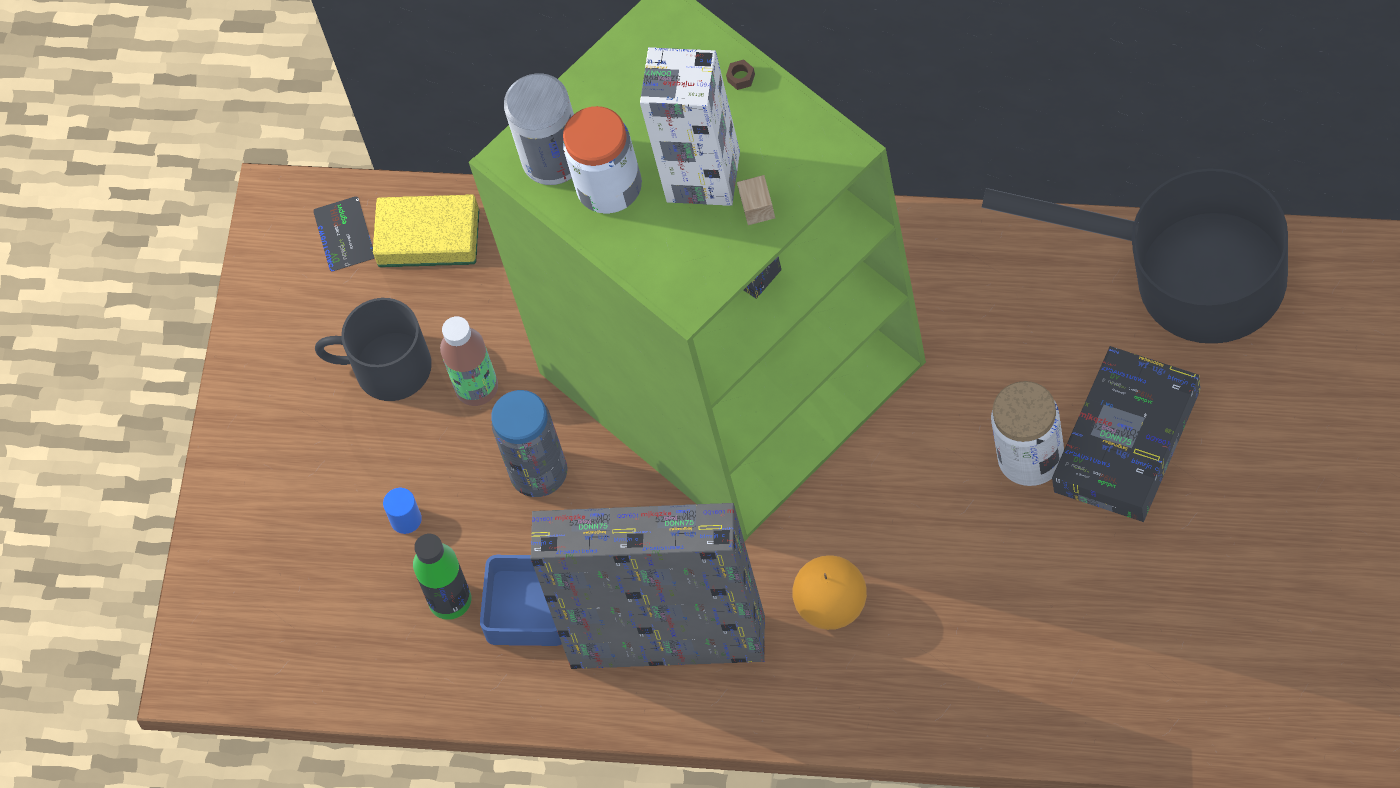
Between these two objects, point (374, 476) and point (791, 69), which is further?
point (791, 69)

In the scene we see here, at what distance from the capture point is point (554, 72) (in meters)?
6.204

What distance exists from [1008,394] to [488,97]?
44.07 inches

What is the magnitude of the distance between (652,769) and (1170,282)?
1051mm

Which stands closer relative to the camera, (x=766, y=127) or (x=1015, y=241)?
(x=766, y=127)

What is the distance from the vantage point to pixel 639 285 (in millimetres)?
5116

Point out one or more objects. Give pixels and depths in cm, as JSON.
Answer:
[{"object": "jar", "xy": [601, 160], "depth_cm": 506.2}, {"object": "block", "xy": [756, 200], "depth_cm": 510.7}]

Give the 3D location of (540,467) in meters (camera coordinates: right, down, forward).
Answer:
(-0.174, 0.080, 5.494)

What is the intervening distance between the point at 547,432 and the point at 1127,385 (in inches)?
24.95

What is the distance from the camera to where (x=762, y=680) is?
542.7cm

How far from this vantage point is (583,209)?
516.4 cm

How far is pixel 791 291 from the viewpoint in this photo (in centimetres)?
527.0

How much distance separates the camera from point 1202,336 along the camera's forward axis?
217.66 inches

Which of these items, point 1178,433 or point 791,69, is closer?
point 1178,433

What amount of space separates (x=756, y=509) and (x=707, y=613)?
8.70 inches

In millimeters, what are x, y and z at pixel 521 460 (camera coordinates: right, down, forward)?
(-194, 72, 5473)

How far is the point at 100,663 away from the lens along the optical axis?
251.61 inches

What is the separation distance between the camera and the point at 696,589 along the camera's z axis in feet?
17.296
